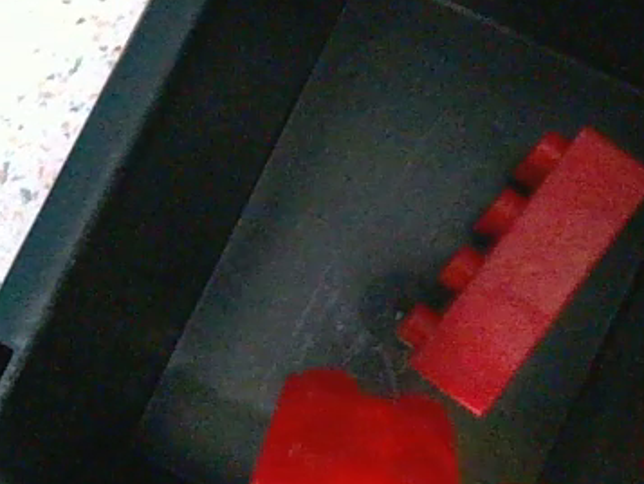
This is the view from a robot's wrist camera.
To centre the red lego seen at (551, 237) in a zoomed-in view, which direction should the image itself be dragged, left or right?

Left.

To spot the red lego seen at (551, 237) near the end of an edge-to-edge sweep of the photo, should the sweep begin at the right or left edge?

Left.

